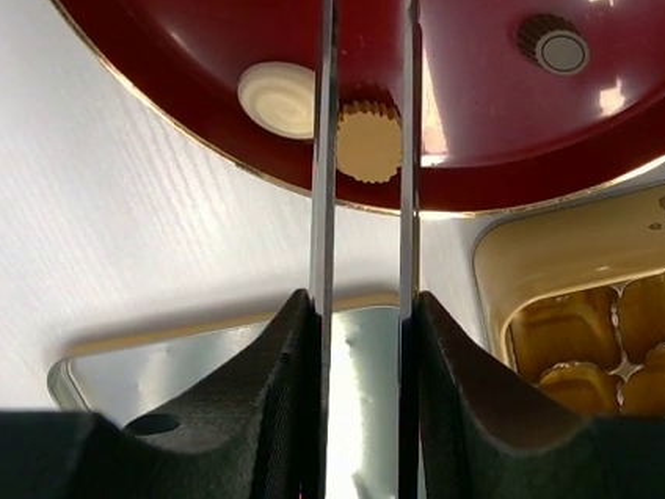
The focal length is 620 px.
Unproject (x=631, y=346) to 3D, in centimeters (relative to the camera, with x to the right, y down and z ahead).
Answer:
(12.1, 3.9, 24.1)

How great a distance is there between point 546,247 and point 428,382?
0.153 m

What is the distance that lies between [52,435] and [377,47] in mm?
213

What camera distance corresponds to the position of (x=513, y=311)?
8.76 inches

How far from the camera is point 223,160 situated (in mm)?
256

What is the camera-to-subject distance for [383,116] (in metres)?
0.222

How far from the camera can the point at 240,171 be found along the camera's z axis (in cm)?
25.8

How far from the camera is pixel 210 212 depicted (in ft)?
0.880

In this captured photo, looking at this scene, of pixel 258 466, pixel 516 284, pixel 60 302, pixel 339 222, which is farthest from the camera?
pixel 60 302

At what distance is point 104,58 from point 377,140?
3.83 inches

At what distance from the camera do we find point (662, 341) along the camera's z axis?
0.794 ft

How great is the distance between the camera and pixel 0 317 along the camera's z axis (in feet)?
0.983

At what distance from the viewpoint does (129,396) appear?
1.063 ft

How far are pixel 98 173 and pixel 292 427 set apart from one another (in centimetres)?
19.8

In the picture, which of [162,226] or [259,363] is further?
[162,226]

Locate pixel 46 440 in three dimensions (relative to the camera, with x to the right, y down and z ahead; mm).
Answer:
(-16, 10, 35)

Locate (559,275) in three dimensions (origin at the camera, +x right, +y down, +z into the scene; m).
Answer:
(0.084, 0.010, 0.223)

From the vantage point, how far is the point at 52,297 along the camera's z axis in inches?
11.53

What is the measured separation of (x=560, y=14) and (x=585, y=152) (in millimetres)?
55

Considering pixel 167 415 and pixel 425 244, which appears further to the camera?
pixel 425 244

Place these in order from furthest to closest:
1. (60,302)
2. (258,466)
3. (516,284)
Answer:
(60,302)
(516,284)
(258,466)

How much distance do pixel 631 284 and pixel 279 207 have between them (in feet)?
0.515

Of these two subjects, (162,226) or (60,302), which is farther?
(60,302)
